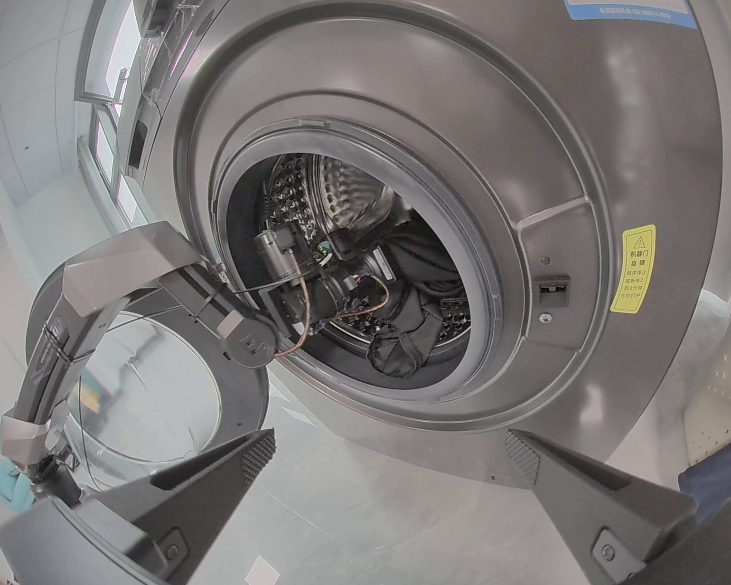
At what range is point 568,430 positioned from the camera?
0.176 meters

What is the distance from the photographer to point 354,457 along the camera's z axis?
0.551 m

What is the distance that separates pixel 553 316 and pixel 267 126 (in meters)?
0.233

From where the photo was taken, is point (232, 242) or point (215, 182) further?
point (232, 242)

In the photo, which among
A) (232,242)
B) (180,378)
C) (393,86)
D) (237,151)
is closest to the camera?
(393,86)

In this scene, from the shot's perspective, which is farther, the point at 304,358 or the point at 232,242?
the point at 304,358

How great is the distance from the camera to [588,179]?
0.263ft

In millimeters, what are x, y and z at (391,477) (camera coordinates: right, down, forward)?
(53, 421, 471)

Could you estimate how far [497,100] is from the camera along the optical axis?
86 millimetres

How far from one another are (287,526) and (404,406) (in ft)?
1.651

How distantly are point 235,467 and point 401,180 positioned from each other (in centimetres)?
15.0

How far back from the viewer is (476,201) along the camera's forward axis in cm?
12.2

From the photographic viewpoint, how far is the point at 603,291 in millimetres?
102

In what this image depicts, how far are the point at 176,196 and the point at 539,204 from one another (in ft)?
1.188

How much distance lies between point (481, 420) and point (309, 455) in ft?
1.841

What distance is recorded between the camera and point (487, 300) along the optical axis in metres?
0.149

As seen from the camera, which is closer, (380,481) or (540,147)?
(540,147)

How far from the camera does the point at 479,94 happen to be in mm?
88

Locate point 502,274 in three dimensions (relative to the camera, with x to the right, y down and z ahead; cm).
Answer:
(8.3, -1.2, 13.8)

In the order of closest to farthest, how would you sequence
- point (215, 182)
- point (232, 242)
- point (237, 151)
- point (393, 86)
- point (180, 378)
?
point (393, 86) < point (237, 151) < point (215, 182) < point (232, 242) < point (180, 378)

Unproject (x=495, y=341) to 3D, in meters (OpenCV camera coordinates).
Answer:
(0.096, 0.036, 0.166)

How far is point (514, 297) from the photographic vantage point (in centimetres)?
14.2

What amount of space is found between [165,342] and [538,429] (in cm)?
48.9
